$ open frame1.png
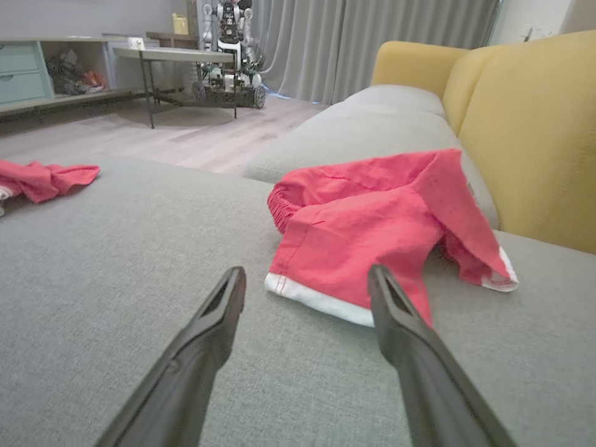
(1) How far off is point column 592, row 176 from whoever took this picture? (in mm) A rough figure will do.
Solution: Roughly 442 millimetres from the viewpoint.
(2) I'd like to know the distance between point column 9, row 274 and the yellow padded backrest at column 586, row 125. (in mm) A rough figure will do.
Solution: Roughly 727 millimetres.
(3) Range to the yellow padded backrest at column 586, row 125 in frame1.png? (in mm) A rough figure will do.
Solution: Maybe 437 millimetres.
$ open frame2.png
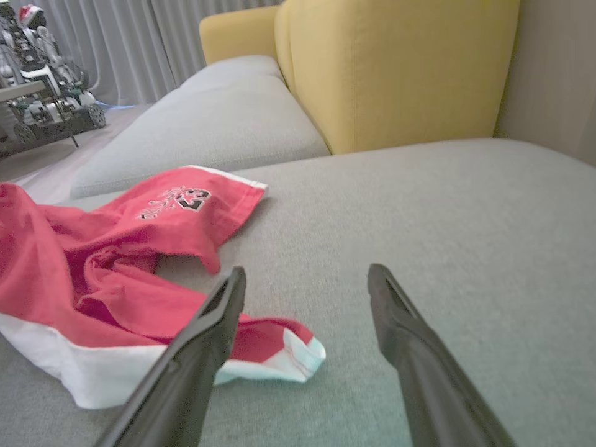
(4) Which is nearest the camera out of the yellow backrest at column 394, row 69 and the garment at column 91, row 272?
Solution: The garment is closest.
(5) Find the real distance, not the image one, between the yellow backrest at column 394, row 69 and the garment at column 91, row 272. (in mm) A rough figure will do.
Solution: ~505 millimetres
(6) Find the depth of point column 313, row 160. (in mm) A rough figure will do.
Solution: Around 436 millimetres.
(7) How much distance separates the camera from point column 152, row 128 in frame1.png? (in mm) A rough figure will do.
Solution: Roughly 2026 millimetres.
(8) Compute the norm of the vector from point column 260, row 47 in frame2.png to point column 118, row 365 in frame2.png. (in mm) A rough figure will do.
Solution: Straight line: 2645 millimetres.
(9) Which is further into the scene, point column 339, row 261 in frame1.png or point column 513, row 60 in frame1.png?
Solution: Looks like point column 513, row 60 in frame1.png.
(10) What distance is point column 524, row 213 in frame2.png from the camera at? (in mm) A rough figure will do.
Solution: Estimated at 271 millimetres.
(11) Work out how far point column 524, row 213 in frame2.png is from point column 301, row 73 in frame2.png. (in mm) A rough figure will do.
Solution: Just about 891 millimetres.
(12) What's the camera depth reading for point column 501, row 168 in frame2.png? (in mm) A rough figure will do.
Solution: Looks like 348 millimetres.
